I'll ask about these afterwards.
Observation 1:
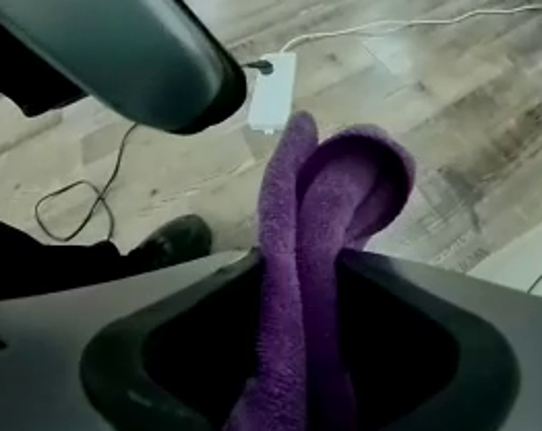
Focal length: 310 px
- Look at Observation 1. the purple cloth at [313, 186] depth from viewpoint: 0.113 metres
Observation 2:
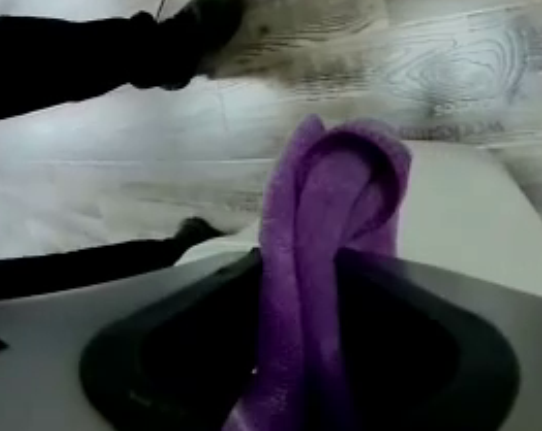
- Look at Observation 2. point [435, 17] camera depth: 0.350 metres
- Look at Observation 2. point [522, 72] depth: 0.328 metres
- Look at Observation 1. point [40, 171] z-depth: 0.756 metres
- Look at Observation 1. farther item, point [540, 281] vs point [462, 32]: Point [462, 32]
